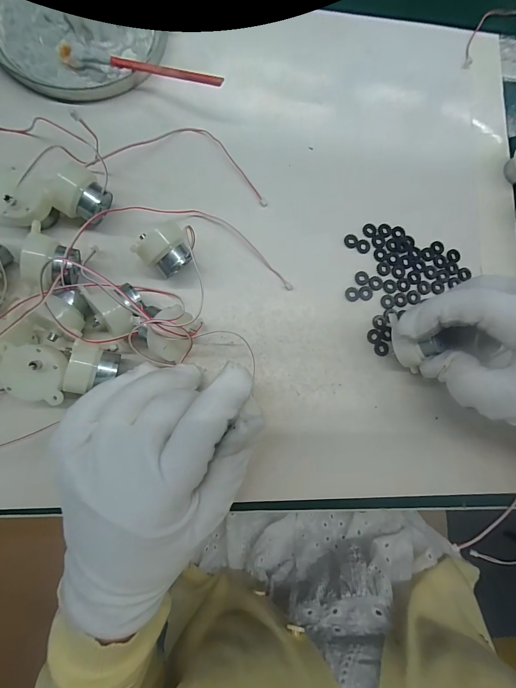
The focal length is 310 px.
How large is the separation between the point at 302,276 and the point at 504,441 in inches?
7.52

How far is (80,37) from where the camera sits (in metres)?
0.226

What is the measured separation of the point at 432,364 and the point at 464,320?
38 mm

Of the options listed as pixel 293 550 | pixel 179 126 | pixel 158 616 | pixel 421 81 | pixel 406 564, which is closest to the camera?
pixel 158 616

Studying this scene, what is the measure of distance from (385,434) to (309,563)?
20.1 centimetres

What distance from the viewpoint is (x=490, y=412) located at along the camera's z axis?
6.84 inches

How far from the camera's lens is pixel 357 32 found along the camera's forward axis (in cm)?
25.4

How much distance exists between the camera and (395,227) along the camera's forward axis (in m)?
0.237

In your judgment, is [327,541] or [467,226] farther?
[327,541]

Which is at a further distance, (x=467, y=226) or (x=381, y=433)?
(x=467, y=226)

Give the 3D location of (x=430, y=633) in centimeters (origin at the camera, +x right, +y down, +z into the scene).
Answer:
(12.2, 20.4, 21.7)

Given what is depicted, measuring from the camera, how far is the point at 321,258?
9.03 inches

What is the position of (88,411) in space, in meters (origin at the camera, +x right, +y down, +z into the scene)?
(-0.091, 0.036, 0.166)

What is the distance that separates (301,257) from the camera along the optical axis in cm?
22.7

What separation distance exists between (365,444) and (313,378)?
5.8 cm

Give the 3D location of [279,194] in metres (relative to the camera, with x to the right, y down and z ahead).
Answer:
(0.016, -0.113, 0.231)

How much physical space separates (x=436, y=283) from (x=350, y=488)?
0.538ft

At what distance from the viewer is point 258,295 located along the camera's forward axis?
0.725 feet

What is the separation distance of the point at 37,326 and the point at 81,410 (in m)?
0.074

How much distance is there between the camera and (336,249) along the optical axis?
23.1 centimetres

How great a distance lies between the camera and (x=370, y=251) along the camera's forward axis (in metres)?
0.234

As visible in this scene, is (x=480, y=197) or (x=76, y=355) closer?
(x=76, y=355)

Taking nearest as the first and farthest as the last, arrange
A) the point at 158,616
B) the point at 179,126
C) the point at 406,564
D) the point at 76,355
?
the point at 76,355, the point at 158,616, the point at 179,126, the point at 406,564
